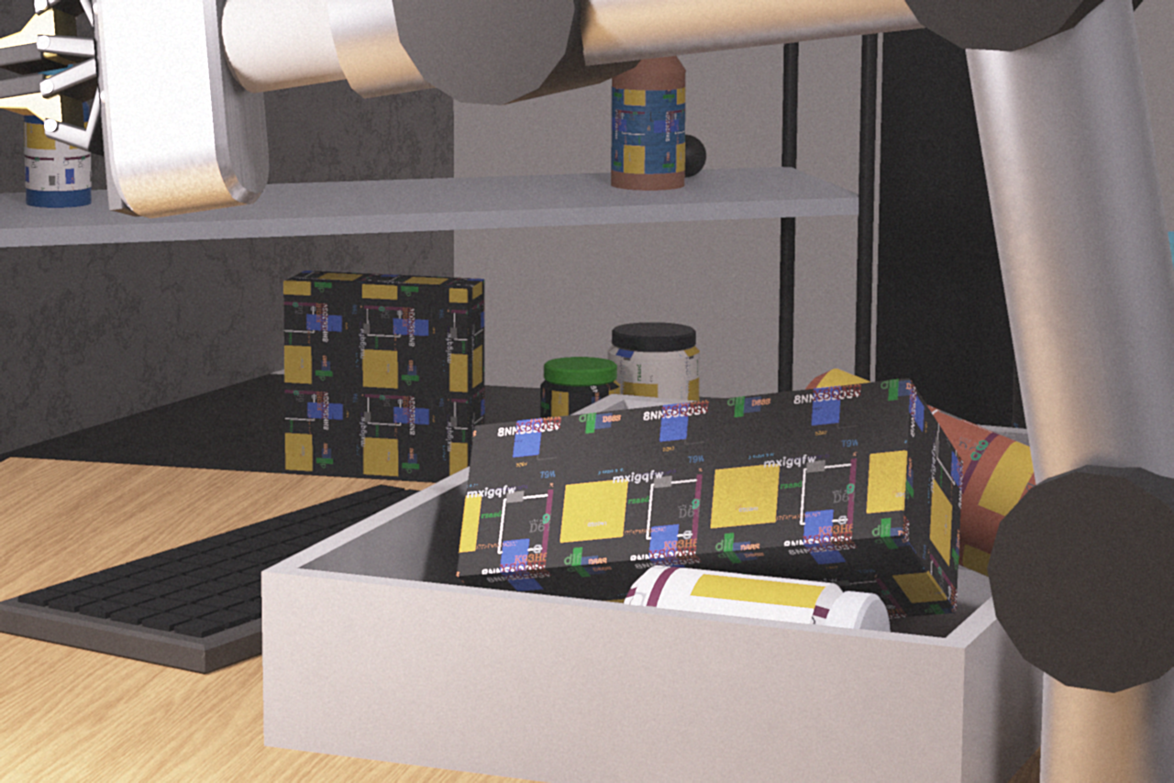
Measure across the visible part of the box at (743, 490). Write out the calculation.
Real size ≈ 21.8 cm
Edge pixels: (468, 478), (960, 501)
Apparent size = √((960 − 468)² + (501 − 478)²) = 493 px
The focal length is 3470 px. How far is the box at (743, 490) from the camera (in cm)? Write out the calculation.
Depth = focal length × real size / apparent size = 3470 × 21.8 / 493 = 153.4 cm
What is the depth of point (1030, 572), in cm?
114.4
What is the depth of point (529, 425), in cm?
154.9
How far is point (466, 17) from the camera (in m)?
1.247
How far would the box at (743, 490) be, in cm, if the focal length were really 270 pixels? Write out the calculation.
Depth = focal length × real size / apparent size = 270 × 21.8 / 493 = 11.9 cm
